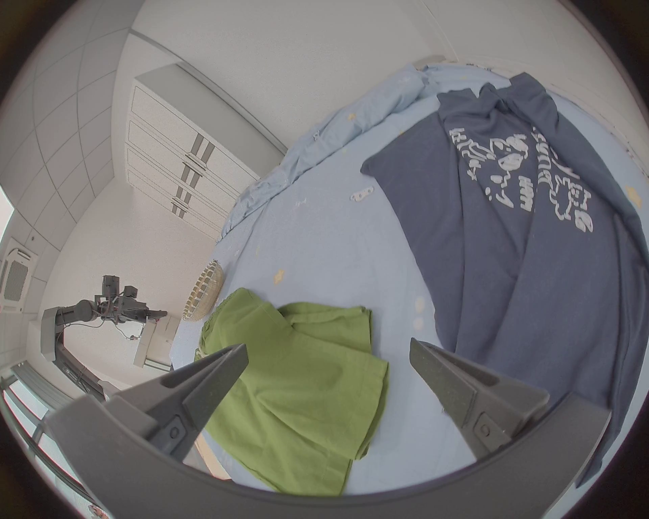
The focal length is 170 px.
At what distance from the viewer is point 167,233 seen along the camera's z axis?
202.9 centimetres

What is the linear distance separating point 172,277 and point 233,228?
223.7 centimetres

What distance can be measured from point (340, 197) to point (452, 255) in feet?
0.89

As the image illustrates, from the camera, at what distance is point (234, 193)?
154.6 cm

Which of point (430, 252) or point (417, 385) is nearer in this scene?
point (417, 385)

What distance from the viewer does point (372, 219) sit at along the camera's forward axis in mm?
268

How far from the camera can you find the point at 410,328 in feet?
0.50

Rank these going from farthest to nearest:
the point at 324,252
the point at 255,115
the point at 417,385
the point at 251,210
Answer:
the point at 255,115, the point at 251,210, the point at 324,252, the point at 417,385

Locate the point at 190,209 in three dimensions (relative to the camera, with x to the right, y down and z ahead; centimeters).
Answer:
(-166.6, -62.5, 182.1)

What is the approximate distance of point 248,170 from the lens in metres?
1.30

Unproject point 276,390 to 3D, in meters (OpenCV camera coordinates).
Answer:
(-0.059, 0.164, 0.184)

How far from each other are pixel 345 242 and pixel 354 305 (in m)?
0.11

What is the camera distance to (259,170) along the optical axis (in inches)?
52.99

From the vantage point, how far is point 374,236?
24.7 cm

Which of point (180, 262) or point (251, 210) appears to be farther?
point (180, 262)

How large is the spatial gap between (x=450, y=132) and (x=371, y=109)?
35.9 centimetres

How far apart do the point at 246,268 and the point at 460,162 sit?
584 millimetres

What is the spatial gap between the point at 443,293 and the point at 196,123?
1.73 meters

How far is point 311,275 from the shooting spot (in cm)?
29.8

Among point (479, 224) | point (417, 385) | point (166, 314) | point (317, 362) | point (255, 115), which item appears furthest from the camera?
point (166, 314)

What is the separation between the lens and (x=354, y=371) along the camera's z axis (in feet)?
0.53

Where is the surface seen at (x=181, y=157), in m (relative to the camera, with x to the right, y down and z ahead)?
(-1.308, -0.937, 1.186)

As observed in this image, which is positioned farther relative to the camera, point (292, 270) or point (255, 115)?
point (255, 115)
